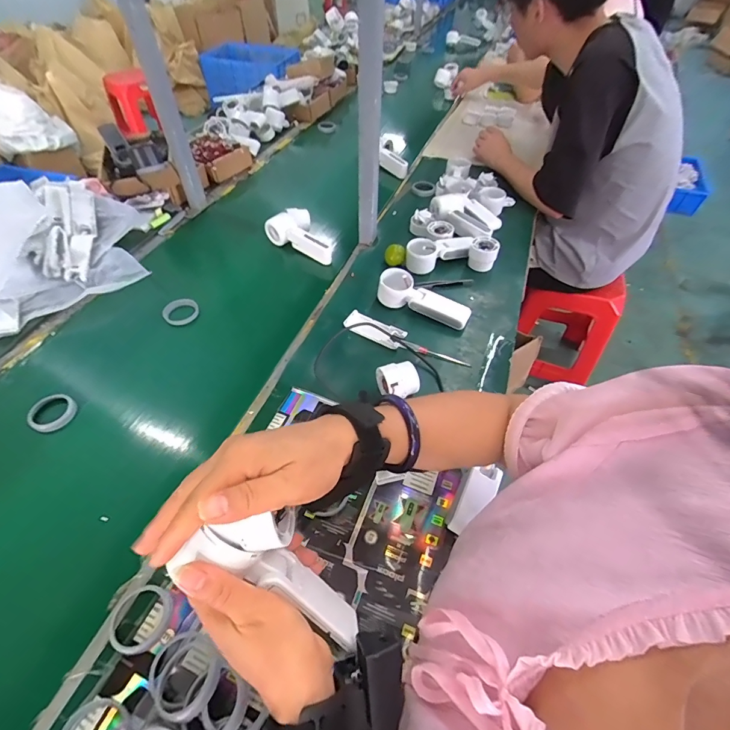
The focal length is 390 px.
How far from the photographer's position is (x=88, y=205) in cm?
80.5

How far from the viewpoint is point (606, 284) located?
42.29 inches

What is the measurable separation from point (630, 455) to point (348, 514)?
1.053 feet

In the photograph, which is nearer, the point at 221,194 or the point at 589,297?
the point at 221,194

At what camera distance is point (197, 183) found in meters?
0.90

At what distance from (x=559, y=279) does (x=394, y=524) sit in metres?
0.91

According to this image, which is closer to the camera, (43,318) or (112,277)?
(43,318)

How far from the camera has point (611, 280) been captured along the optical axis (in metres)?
1.05

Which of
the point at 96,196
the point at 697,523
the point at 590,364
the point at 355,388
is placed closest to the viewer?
the point at 697,523

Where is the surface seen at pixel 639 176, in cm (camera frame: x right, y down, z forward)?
(62.6, -42.9, 87.8)

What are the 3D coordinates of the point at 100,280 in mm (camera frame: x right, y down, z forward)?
(-503, -161, 734)

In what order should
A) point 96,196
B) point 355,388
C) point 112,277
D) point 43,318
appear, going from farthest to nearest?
point 96,196
point 112,277
point 43,318
point 355,388

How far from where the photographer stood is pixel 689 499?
20.5 cm

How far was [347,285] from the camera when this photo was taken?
754mm

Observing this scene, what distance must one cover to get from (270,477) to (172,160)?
880 mm

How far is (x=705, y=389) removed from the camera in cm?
23.3

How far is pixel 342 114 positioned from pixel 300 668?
65.69 inches

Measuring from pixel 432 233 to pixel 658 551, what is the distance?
2.303ft

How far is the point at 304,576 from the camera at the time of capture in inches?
11.85

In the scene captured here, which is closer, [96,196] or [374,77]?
[374,77]

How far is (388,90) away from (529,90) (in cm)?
58.3

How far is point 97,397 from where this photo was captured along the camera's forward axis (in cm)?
107.4

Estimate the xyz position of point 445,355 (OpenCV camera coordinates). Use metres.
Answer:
(0.132, -0.016, 0.631)
